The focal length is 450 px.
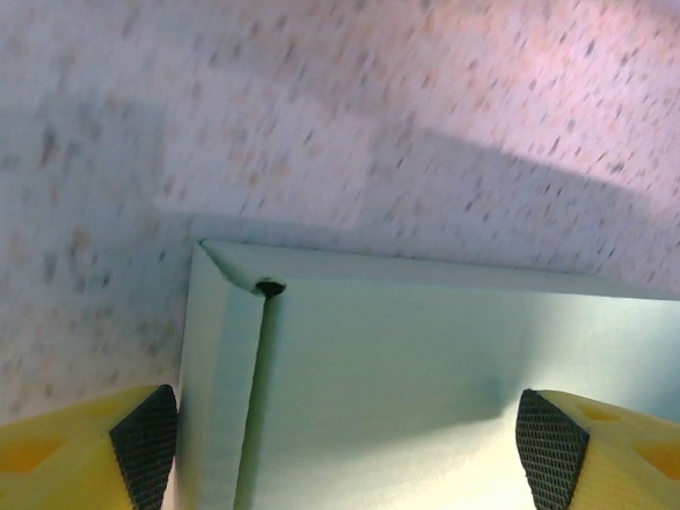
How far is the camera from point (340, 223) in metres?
0.12

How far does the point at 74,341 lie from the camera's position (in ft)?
0.31

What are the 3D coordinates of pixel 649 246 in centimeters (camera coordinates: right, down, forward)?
(13.3, -0.4, 19.1)

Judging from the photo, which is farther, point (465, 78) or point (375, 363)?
point (465, 78)

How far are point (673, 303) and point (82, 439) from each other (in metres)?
0.15

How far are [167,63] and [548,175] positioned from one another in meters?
0.12

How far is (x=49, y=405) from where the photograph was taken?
0.09 m

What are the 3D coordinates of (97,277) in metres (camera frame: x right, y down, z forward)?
(-0.050, 0.005, 0.093)

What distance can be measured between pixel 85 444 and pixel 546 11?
0.16 meters

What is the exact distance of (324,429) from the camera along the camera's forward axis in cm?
8.1

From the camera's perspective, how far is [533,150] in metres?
0.15

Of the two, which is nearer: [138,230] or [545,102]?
[138,230]

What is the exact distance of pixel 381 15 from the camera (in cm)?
11.1

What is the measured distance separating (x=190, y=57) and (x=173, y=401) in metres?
0.07

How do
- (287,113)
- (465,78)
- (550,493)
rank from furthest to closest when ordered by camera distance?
(465,78) → (287,113) → (550,493)

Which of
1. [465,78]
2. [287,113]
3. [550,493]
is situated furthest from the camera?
[465,78]

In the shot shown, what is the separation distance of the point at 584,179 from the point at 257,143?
0.400ft

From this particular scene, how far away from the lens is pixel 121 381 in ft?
0.33

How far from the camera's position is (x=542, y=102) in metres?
0.14

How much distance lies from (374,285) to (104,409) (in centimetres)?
5.2

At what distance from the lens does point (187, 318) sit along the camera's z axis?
101 mm

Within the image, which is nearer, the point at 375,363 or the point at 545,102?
the point at 375,363

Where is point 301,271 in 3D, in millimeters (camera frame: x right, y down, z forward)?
(-7, 3, 81)
